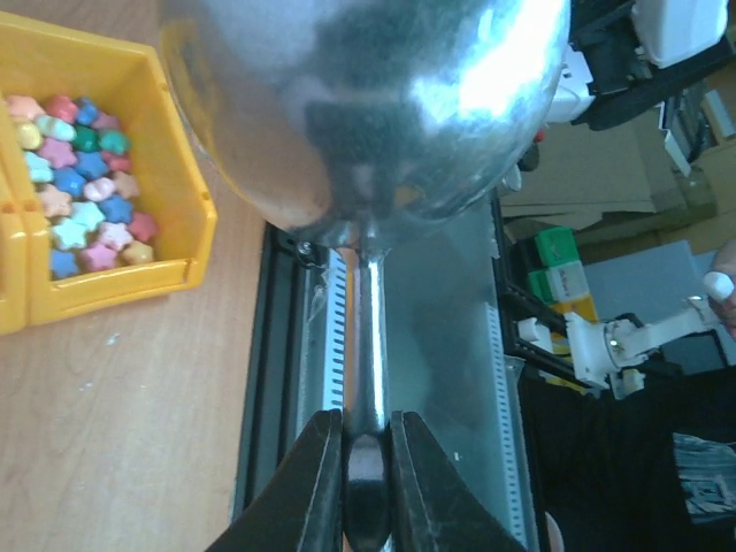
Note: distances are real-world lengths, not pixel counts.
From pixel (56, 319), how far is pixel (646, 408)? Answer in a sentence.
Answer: The Euclidean distance from pixel (56, 319) to pixel (646, 408) measures 107.7 centimeters.
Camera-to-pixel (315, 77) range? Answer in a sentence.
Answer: The camera is separated from pixel (315, 77) by 6.6 centimeters.
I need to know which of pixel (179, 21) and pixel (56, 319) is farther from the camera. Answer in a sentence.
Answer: Between pixel (179, 21) and pixel (56, 319), the more distant from the lens is pixel (56, 319).
